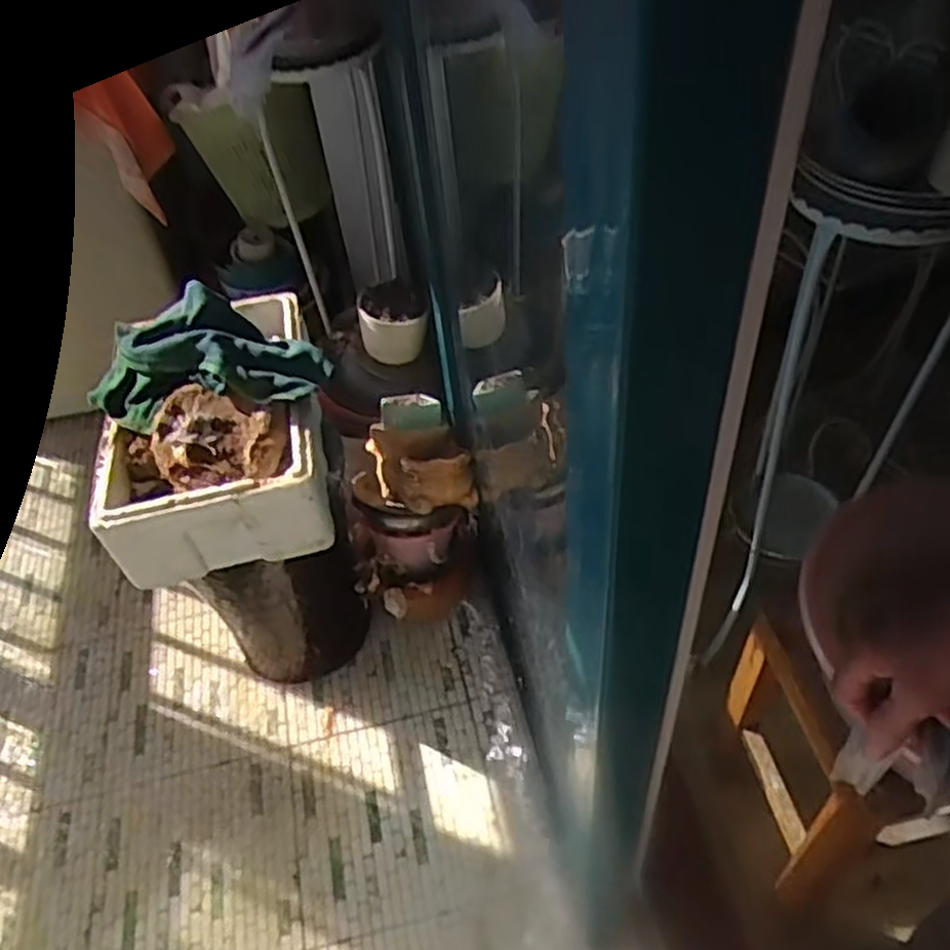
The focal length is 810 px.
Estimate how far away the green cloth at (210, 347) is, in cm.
105.4
